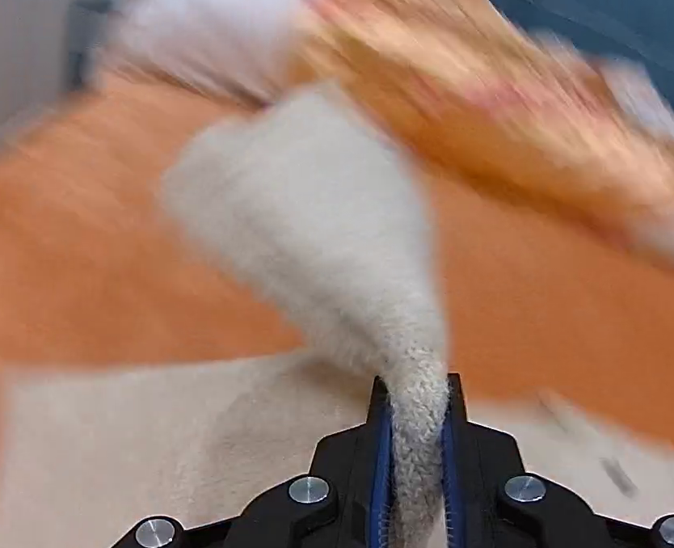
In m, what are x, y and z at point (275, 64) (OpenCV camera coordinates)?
(-0.105, -0.324, 0.734)

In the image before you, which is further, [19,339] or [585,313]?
[585,313]

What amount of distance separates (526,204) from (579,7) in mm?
1047

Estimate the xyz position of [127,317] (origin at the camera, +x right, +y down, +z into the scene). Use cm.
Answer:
(-16.8, 3.4, 37.4)

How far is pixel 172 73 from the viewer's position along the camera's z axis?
777mm

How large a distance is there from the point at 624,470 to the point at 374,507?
1.187ft

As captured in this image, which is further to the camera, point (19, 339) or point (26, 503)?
point (19, 339)

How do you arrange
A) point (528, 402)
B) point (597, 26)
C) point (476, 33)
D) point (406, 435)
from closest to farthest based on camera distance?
point (406, 435), point (528, 402), point (476, 33), point (597, 26)

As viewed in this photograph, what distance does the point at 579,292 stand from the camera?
574 mm

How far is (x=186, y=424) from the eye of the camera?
29.9 cm

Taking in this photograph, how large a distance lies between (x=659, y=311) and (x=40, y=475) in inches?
27.97

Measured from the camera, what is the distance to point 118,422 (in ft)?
0.94

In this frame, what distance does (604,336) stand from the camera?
507mm

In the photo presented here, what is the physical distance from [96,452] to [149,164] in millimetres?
386

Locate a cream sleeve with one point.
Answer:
[320,227]

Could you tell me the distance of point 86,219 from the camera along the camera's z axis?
453 millimetres

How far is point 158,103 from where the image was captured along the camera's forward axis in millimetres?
712

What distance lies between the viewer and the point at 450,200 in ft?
2.25
